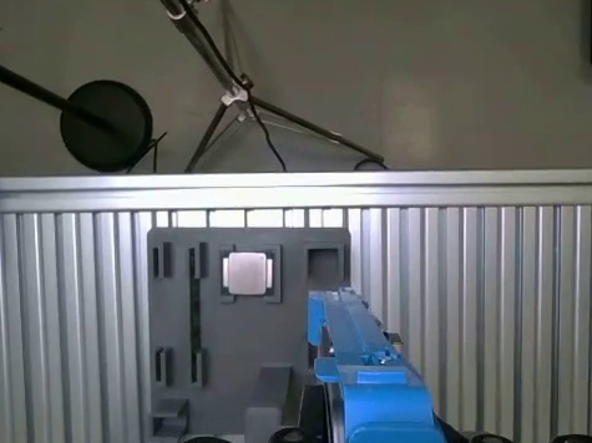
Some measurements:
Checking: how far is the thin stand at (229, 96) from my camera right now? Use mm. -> 950
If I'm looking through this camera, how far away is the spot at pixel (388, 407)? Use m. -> 0.113
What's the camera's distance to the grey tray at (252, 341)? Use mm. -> 501
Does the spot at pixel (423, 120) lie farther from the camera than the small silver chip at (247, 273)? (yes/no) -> Yes.
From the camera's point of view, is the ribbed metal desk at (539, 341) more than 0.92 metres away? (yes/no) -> No.
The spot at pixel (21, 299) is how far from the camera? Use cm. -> 51.2
